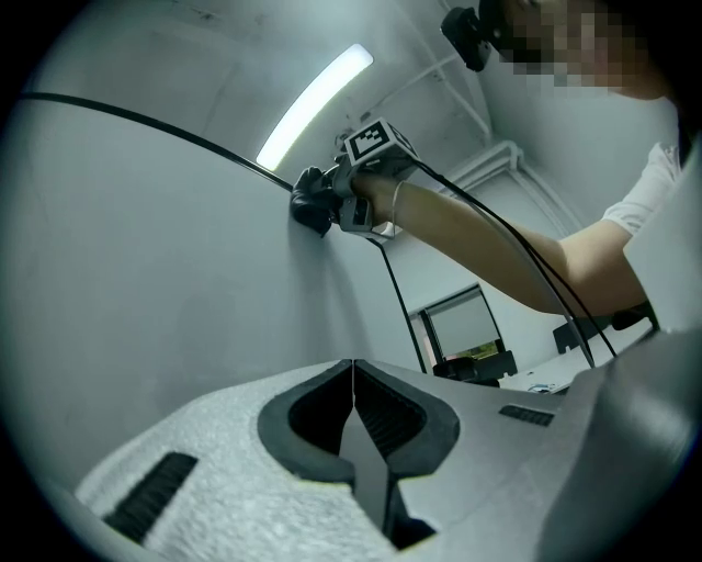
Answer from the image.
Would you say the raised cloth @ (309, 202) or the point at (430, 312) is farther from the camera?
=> the point at (430, 312)
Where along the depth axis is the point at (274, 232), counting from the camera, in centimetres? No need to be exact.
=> roughly 21 centimetres
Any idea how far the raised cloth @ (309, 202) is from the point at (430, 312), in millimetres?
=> roughly 2099 millimetres
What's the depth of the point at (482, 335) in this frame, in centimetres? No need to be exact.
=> roughly 153 centimetres
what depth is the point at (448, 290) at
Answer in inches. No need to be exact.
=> roughly 70 inches
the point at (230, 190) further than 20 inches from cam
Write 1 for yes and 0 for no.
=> 0
